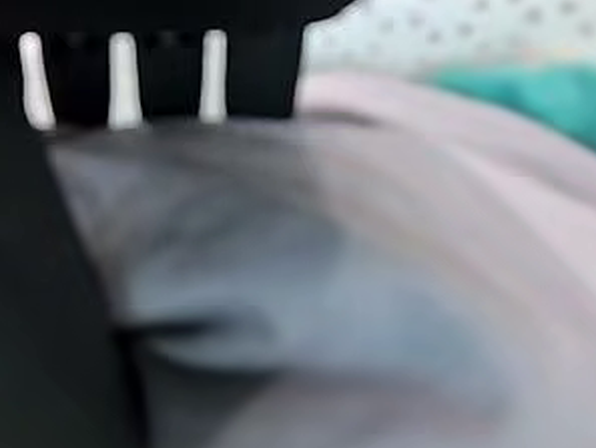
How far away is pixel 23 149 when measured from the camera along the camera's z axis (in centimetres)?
6.0

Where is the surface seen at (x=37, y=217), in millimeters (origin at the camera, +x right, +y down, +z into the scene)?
(-28, 0, 62)

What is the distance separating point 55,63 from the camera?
9.3 cm

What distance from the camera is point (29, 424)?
2.68 inches

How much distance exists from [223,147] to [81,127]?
0.093 feet

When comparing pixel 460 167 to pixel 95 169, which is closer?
pixel 95 169

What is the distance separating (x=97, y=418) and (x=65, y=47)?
0.185ft

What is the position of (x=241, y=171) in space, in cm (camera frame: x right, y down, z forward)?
(-0.8, -0.8, 8.8)

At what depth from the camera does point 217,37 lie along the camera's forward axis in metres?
0.10

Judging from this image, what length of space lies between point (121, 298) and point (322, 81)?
0.317 feet

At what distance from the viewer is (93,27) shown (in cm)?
6.2

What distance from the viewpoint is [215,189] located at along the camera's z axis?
8.5cm

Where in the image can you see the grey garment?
[368, 328]

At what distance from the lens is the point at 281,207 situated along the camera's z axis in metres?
0.09

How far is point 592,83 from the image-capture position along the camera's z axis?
19.1 cm
